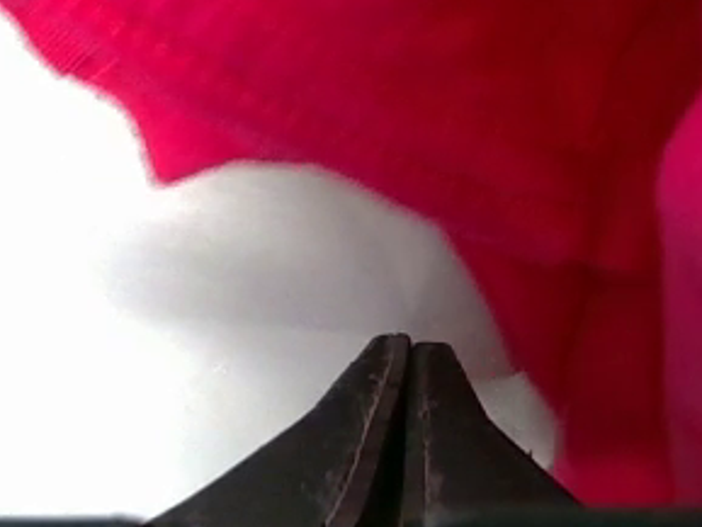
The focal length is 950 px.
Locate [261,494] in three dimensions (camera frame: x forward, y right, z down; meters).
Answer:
(0.087, -0.008, 0.021)

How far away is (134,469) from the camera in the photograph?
172 millimetres

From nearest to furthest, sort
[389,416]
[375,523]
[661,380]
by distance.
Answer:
[375,523] < [389,416] < [661,380]

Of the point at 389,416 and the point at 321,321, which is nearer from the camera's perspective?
the point at 389,416

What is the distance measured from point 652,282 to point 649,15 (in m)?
0.04

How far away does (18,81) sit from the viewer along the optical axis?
0.14 meters

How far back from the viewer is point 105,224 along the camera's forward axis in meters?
0.15

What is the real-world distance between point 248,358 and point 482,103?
6.1 centimetres

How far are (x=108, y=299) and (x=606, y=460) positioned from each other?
0.09m

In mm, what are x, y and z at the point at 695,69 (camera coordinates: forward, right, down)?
(135, 51, -29)

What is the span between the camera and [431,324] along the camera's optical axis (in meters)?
0.16

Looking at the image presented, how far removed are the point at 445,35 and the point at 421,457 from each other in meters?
0.06

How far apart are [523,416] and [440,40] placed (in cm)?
7.0

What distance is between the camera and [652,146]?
0.14 meters

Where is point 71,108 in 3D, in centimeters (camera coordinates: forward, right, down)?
(14.5, -4.1, -2.3)

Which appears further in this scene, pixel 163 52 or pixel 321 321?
pixel 321 321

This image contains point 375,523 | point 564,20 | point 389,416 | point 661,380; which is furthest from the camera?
point 661,380

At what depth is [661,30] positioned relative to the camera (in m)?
0.13

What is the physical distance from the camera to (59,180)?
0.15 meters

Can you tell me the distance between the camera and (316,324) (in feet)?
0.52

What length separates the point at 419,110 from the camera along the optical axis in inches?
5.05

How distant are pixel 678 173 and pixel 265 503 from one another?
80mm

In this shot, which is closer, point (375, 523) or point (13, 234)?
point (375, 523)
